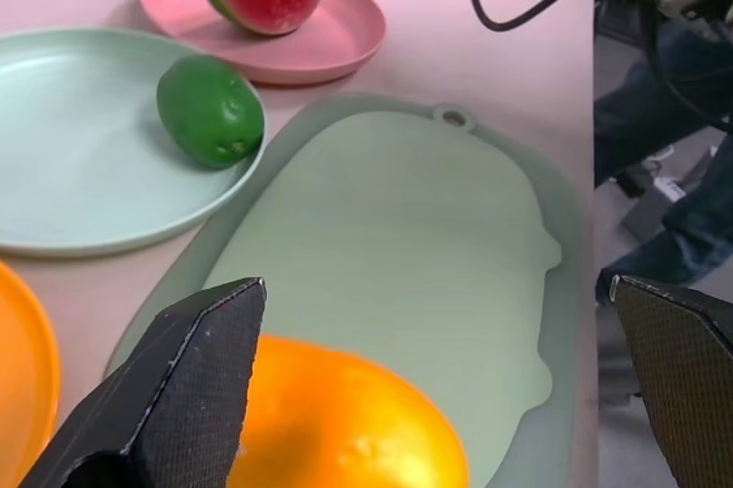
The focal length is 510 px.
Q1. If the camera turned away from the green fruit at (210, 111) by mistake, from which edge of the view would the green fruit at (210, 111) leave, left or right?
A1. left

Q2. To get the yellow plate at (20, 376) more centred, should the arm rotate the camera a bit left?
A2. yes

